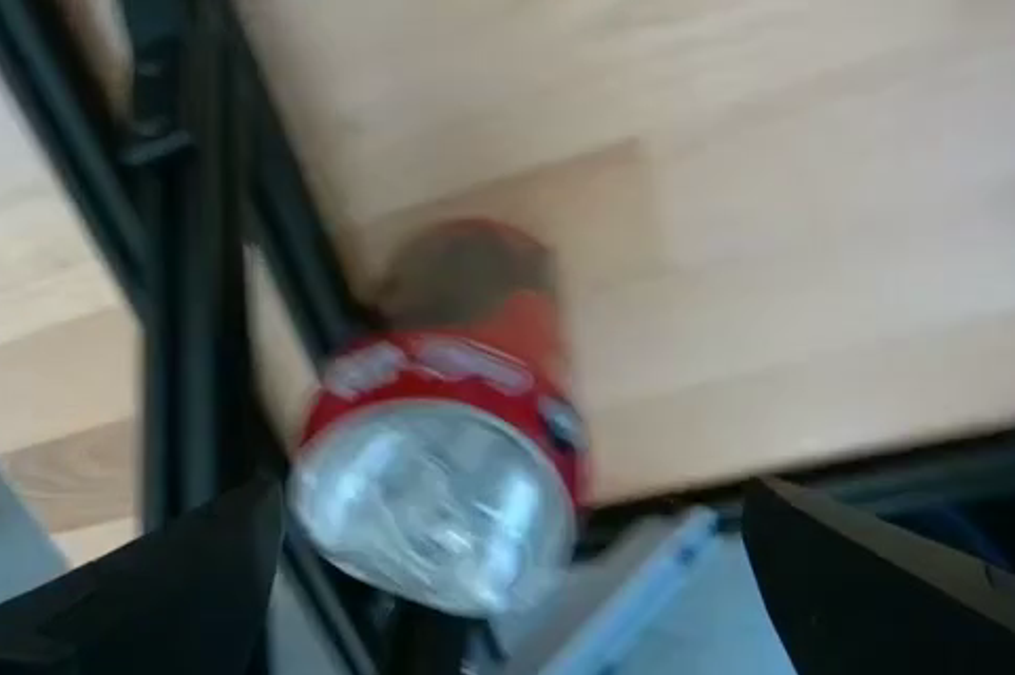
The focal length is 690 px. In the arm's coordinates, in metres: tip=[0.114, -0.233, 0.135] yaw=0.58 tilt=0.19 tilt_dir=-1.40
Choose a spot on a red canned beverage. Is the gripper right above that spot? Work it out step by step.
Red canned beverage: at (439, 477)
Going straight down, the gripper lands at: (505, 403)
Error right in the picture ≈ -0.013 m
Error up in the picture ≈ -0.014 m
Picture right, in the arm's axes = (cos(yaw), sin(yaw)) = (cos(0.58), sin(0.58)) = (0.836, 0.548)
Picture up, in the arm's axes = (-sin(yaw), cos(yaw)) = (-0.548, 0.836)
Move = error right × picture right + error up × picture up = -0.013 × (0.836, 0.548) + (-0.014) × (-0.548, 0.836) = (-0.003, -0.019) m
Goal = tip + move = (0.114, -0.233) + (-0.003, -0.019) = (0.111, -0.252) m
Length of the move = √((-0.003)² + (-0.019)²) = 0.019 m
Lined up (within 0.02 m)? 0.019 < 0.02, so yes
